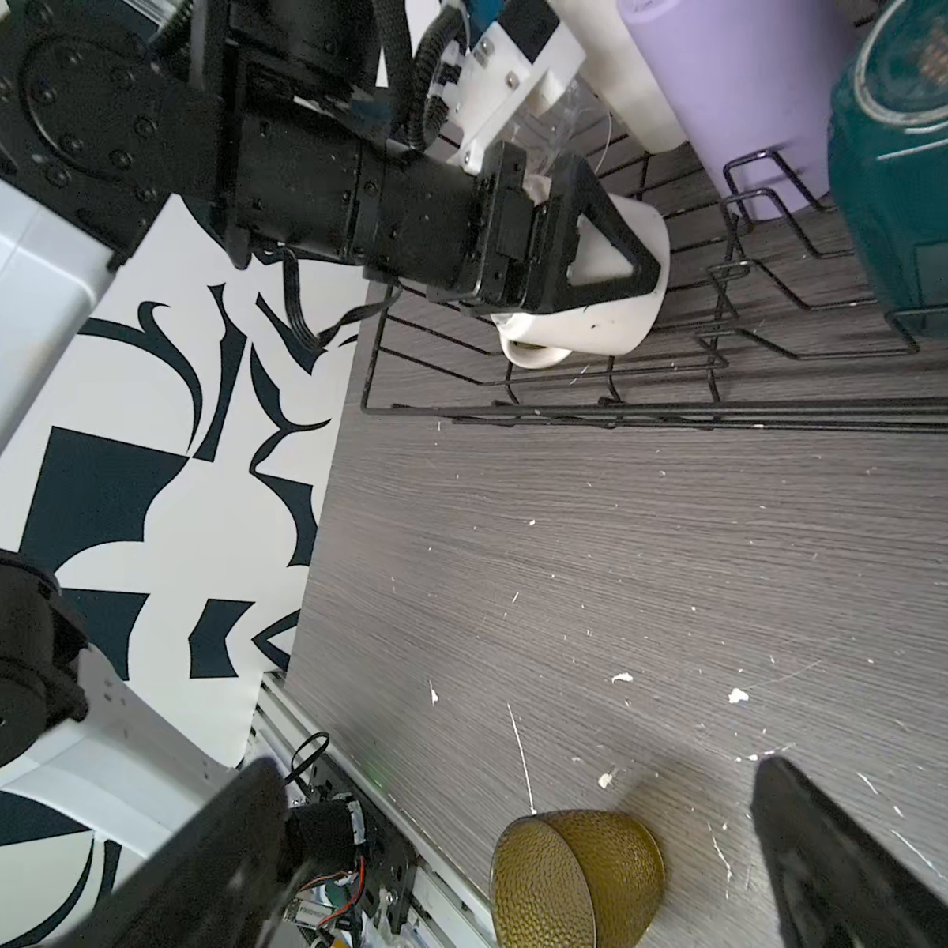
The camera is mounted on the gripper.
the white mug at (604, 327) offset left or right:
0.04 m to the right.
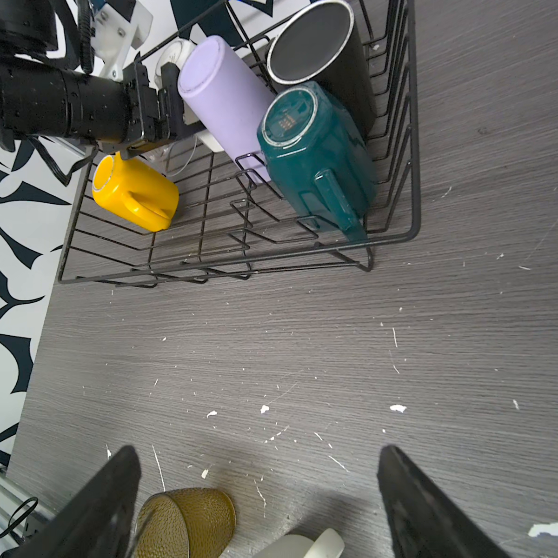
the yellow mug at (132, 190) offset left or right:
0.18 m to the left.
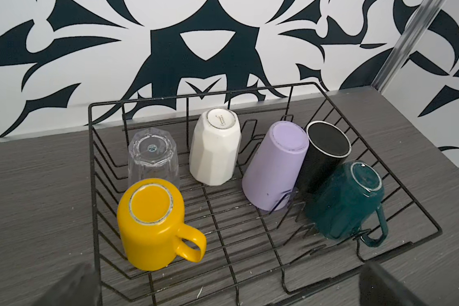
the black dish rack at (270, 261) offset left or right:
0.08 m to the right.
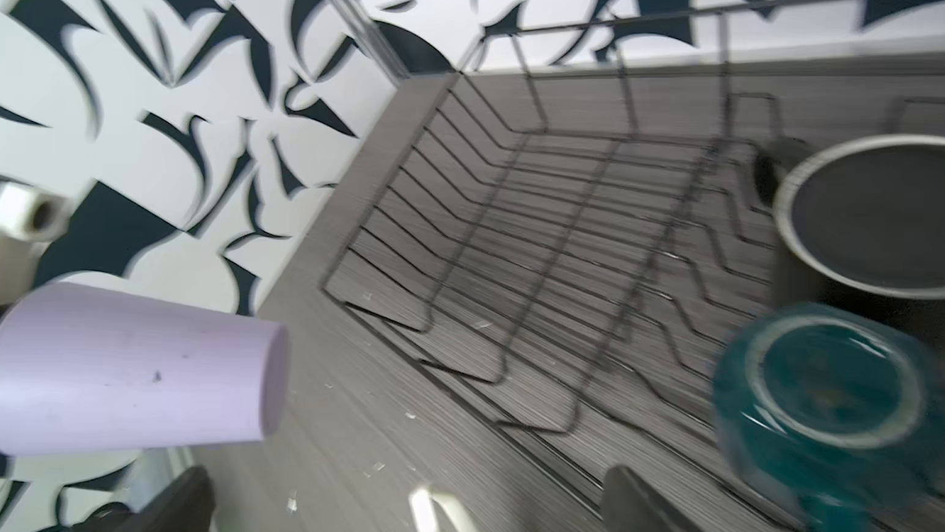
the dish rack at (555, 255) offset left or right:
0.14 m to the right.
